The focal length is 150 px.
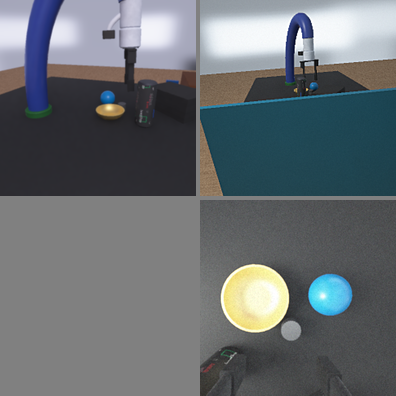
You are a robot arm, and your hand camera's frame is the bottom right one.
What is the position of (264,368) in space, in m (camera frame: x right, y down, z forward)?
(-0.052, 0.112, 0.240)

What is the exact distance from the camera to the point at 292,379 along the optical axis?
0.245 metres

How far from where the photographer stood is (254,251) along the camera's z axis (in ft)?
0.771

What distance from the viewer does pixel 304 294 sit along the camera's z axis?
0.802 ft

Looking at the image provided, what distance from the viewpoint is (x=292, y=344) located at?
0.244 meters

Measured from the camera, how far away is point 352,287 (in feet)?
0.826

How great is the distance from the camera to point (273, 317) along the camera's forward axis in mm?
226

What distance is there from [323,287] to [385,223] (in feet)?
0.516

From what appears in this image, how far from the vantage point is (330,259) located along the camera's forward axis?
0.812 feet

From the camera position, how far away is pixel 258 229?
9.25 inches

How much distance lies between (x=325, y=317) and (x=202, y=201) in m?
0.262

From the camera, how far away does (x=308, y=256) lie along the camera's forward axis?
0.244 m

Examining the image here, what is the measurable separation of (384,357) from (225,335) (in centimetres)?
25.3

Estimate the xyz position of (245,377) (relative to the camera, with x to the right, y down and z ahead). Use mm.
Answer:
(-82, 126, 237)

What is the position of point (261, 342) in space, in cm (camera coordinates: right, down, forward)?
(-5.8, 7.0, 23.9)

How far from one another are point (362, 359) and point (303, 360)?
92 mm
